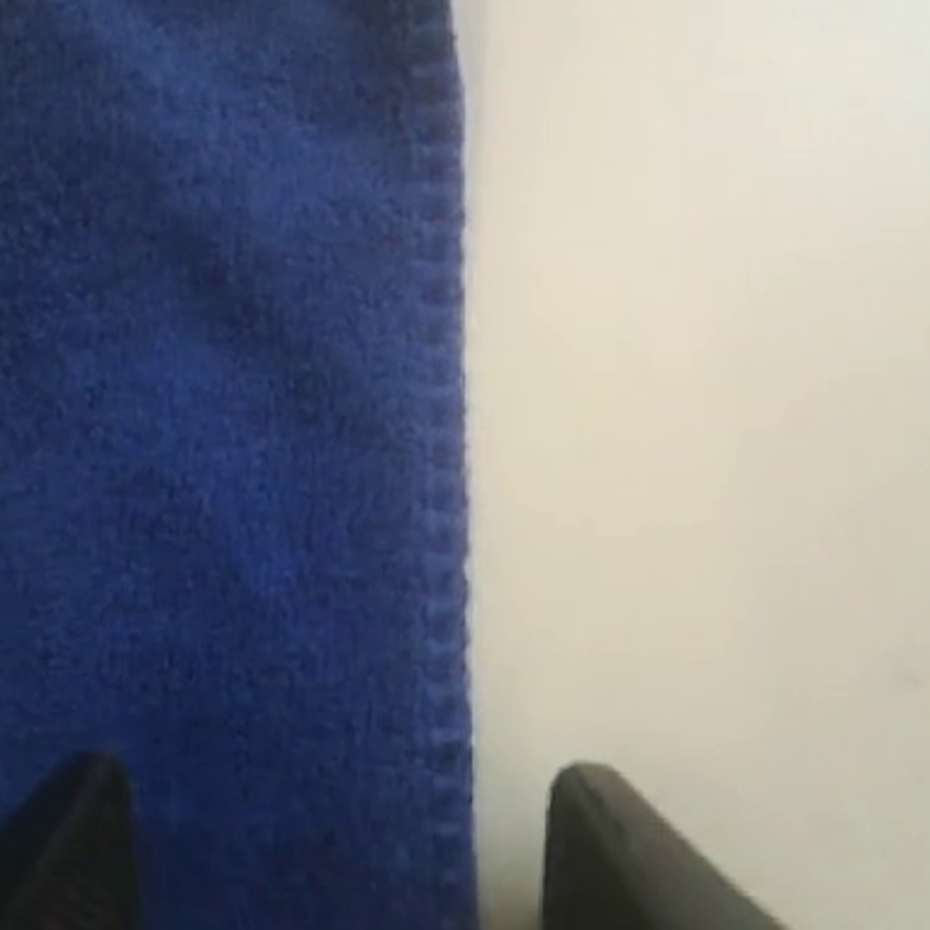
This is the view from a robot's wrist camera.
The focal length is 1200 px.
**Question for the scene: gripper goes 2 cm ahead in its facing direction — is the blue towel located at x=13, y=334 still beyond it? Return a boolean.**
True

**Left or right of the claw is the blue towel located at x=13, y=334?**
Left.

